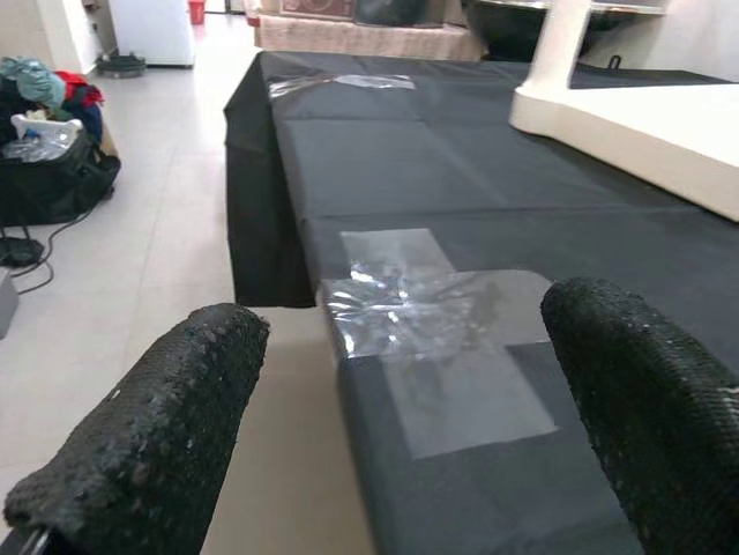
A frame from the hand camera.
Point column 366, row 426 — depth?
approx. 6.6 in
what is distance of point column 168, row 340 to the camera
approx. 3.2 in
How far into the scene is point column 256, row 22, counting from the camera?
approx. 44.4 in
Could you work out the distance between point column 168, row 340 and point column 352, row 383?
approx. 4.4 in
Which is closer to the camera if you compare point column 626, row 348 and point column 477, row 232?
point column 626, row 348
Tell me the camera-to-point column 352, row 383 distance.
approx. 7.3 in
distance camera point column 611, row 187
approx. 14.8 in
